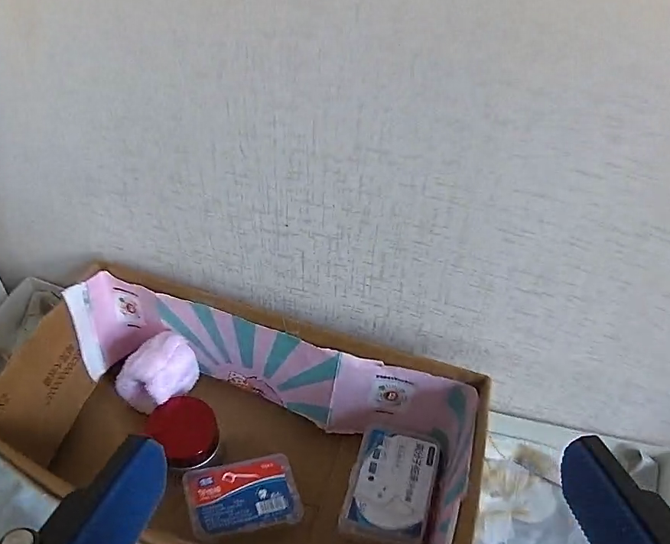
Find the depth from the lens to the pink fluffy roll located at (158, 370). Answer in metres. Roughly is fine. The camera is 0.33 m from the pink fluffy roll located at (158, 370).
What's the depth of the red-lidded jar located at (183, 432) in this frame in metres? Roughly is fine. Approximately 0.31 m.
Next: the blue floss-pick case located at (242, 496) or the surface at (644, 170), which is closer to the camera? That would be the surface at (644, 170).
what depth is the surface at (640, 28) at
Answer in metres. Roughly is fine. Somewhere near 0.16 m.
